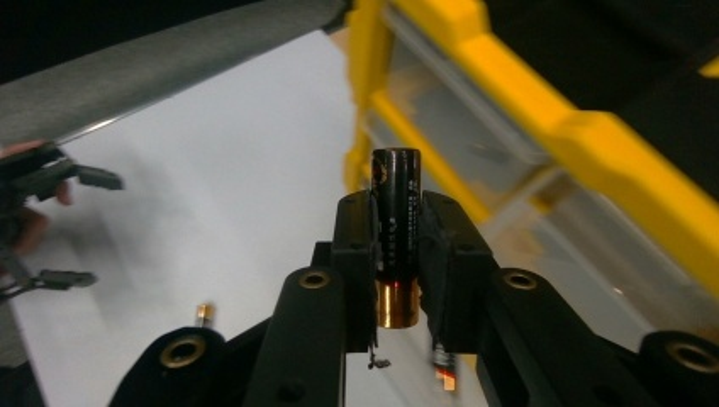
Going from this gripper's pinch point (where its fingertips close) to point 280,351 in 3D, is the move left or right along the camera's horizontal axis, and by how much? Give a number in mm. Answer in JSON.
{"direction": "left", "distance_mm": 20}

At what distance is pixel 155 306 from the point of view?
39.6 centimetres

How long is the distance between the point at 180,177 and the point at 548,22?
43.4cm

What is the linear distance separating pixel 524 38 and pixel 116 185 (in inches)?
15.29

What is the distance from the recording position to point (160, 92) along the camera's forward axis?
4.393ft

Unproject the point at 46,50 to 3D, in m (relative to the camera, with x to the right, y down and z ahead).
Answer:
(-1.080, -0.530, 1.267)

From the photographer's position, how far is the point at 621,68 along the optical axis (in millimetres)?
150

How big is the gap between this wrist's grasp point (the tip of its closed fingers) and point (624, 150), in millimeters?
86

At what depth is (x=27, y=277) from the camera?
1.008 ft

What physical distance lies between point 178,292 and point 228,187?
5.33 inches

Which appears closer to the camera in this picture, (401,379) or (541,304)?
(541,304)

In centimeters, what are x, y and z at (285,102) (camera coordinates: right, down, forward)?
(-10.3, -14.2, 52.0)

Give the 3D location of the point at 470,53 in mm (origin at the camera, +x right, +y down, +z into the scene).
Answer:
(47, -62, 153)

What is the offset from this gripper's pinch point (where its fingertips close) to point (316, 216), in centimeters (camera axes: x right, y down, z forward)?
(-6.1, 0.9, 33.7)

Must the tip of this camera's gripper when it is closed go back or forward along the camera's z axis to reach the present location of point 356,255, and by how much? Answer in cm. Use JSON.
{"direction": "back", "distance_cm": 3.5}

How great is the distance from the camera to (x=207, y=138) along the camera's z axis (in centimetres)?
48.9

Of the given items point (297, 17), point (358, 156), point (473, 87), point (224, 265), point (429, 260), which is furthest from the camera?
point (297, 17)

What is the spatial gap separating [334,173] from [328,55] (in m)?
0.208

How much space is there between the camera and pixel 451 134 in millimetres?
213

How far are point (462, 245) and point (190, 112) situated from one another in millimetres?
515

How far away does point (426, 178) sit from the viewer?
0.819 feet

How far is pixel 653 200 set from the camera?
0.394 ft

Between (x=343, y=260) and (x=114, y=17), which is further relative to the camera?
(x=114, y=17)

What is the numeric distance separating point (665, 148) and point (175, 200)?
46.2 centimetres

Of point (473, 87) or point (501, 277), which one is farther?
point (473, 87)

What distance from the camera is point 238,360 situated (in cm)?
6.3

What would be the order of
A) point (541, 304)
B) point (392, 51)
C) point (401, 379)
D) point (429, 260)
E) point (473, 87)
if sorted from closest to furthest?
1. point (541, 304)
2. point (429, 260)
3. point (473, 87)
4. point (392, 51)
5. point (401, 379)
